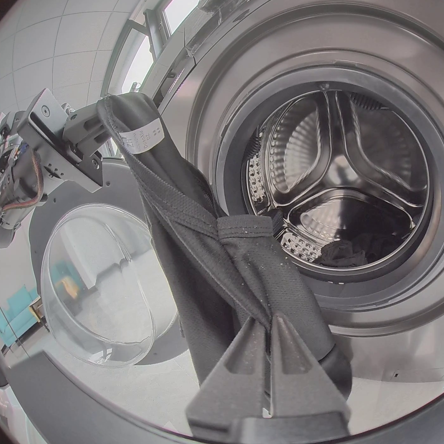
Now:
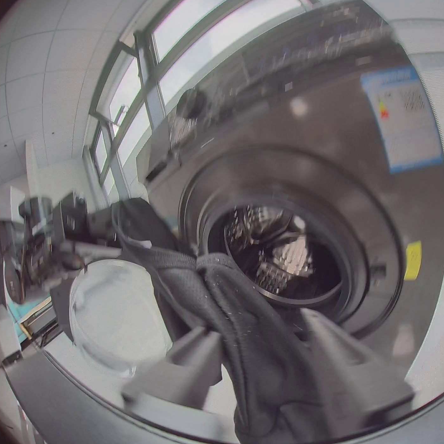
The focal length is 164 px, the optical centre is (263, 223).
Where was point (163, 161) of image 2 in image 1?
[173, 70]
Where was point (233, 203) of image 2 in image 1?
[266, 90]
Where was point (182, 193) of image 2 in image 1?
[193, 104]
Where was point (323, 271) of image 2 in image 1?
[367, 235]
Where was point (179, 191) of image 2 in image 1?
[189, 103]
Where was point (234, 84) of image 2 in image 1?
out of view
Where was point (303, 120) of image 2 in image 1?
out of view
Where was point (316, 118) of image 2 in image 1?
out of view
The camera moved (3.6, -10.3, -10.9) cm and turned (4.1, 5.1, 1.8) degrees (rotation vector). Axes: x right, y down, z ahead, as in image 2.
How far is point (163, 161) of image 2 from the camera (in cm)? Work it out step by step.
In image 1: (173, 70)
Lens distortion: too large to triangulate
Depth ≈ 29.8 cm
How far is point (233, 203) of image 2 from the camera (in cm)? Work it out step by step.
In image 1: (266, 90)
Lens distortion: too large to triangulate
Depth ≈ 26.7 cm
